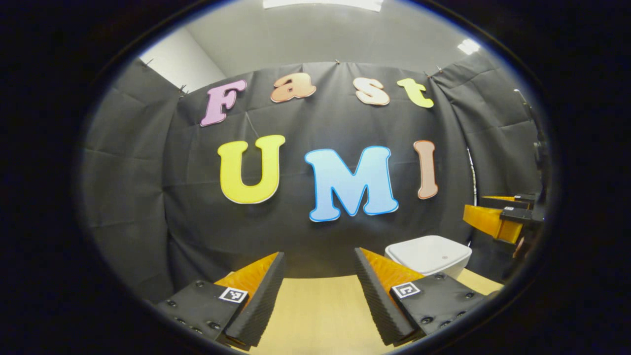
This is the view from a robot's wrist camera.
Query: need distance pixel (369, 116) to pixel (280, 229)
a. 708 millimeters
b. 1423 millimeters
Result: a.
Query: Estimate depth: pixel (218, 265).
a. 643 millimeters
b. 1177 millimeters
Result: a.
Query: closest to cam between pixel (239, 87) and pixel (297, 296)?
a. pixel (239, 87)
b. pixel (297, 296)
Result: b.
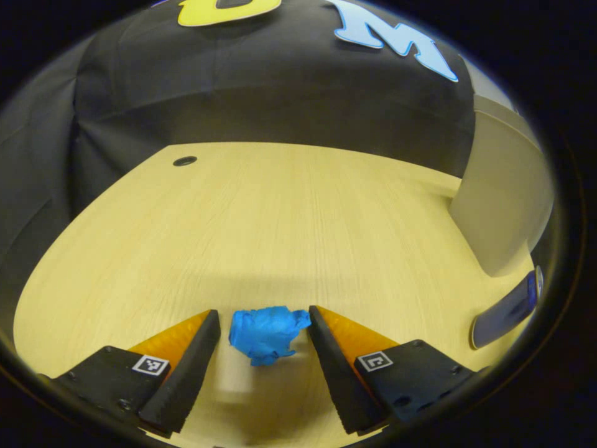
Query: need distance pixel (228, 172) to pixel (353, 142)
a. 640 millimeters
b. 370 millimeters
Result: b.
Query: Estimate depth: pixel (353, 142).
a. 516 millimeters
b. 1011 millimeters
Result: a.
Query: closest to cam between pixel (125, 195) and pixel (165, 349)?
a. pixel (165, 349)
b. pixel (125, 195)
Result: a.
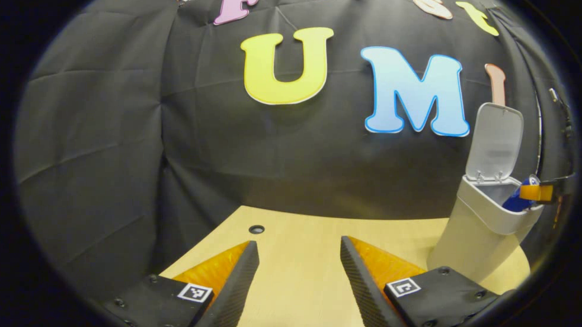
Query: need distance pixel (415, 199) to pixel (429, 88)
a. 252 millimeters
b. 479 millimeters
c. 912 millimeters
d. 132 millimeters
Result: b.
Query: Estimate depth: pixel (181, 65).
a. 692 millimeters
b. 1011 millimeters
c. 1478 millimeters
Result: a.
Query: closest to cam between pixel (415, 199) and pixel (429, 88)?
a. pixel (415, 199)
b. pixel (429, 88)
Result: b.
